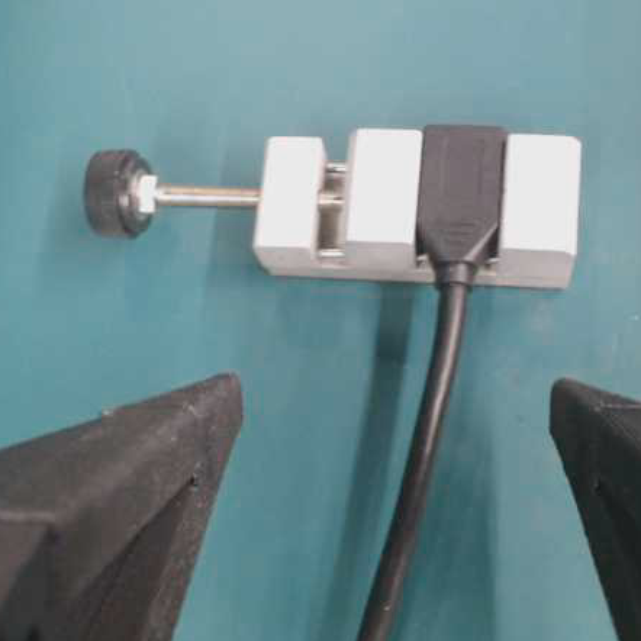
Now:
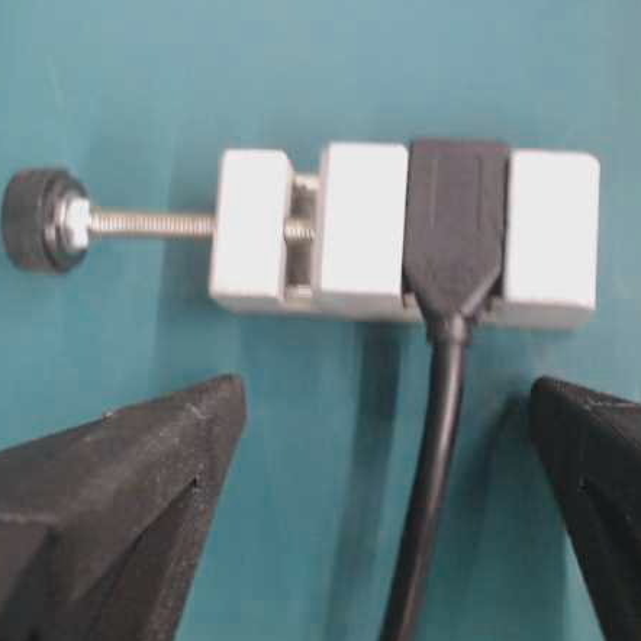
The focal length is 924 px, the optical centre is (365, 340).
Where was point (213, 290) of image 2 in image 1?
[256, 246]
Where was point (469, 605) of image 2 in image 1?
[471, 521]
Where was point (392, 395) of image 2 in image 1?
[406, 344]
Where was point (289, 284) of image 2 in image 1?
[320, 247]
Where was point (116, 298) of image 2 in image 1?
[174, 264]
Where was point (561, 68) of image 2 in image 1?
[551, 75]
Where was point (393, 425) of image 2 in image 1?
[407, 369]
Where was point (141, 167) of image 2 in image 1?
[196, 157]
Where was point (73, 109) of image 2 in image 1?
[140, 110]
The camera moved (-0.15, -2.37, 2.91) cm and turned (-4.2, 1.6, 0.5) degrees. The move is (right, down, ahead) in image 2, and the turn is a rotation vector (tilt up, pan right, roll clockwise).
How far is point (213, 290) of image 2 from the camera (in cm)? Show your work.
Match in image 1: (256, 246)
Lens distortion: small
With the camera's turn undone = (256, 246) rotated by (4.2, -1.6, -0.5) degrees = (227, 178)
Shift in y = 178 - 290 = -112 px
Pixels from centre = 178 - 340 = -162 px
Depth = (focal length * move down - pixels from centre * move ahead) / shift = (924 * (-2.37) - (-162) * 2.91) / (-112) = (-2189.88 - (-471.42)) / (-112) = -1718.46 / (-112) = 15.3 cm
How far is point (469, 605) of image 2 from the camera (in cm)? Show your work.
Match in image 1: (471, 521)
Lens distortion: small
With the camera's turn undone = (471, 521) rotated by (4.2, -1.6, -0.5) degrees = (445, 450)
Shift in y = 450 - 605 = -155 px
Pixels from centre = 450 - 340 = 110 px
Depth = (focal length * move down - pixels from centre * move ahead) / shift = (924 * (-2.37) - 110 * 2.91) / (-155) = (-2189.88 - 320.1) / (-155) = -2509.98 / (-155) = 16.2 cm
